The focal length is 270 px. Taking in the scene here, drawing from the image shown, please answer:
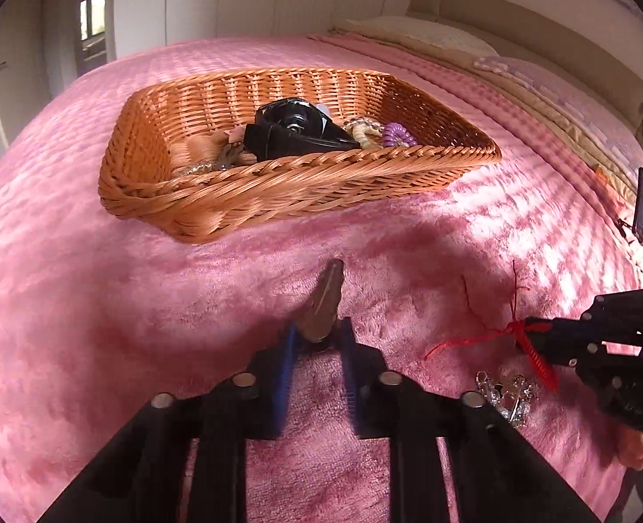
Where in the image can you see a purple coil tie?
(396, 134)

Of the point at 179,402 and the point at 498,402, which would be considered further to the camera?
the point at 498,402

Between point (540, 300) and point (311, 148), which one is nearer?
point (311, 148)

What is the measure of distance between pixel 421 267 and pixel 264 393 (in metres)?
0.125

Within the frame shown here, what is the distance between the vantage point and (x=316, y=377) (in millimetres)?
113

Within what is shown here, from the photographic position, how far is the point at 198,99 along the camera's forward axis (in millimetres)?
204

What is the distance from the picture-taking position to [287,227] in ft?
0.551

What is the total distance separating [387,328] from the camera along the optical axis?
133 mm

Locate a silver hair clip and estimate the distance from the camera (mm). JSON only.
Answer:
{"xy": [325, 296], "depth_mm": 134}

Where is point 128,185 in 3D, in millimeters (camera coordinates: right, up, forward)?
(-80, 32, 89)

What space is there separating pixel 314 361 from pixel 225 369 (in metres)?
0.040

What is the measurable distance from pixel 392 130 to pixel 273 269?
15.4 centimetres

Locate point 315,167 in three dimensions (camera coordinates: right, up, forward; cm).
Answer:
(-0.3, 4.1, 11.4)

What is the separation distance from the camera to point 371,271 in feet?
0.509

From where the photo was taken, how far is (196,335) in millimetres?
115

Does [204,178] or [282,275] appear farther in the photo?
[282,275]

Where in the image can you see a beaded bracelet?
(363, 131)

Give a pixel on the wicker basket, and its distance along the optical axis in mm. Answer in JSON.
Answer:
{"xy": [214, 202], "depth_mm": 98}

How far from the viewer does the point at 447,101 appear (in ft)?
1.658

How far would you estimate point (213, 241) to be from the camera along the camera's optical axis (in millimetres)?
151

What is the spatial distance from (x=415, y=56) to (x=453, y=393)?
3.729 feet
